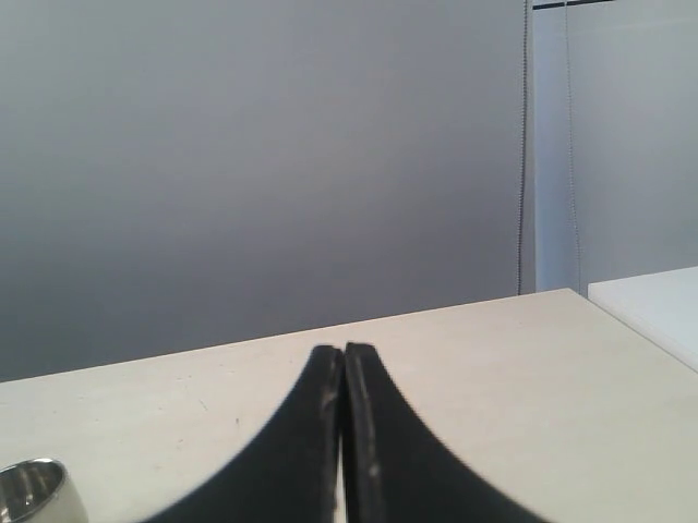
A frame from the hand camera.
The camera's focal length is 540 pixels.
I'm trying to figure out if the spot at (x=654, y=311) or the small steel cup at (x=38, y=493) is closer to the camera. Which?
Answer:
the small steel cup
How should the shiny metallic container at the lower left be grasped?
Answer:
Gently, keeping it upright.
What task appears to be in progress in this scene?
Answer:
The gripper is positioned over a mostly clear tabletop, but the specific task is not evident.
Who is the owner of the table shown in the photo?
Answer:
The owner of the table cannot be determined from the photo.
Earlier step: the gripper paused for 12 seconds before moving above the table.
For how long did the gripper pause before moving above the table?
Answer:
The gripper paused for 12 seconds.
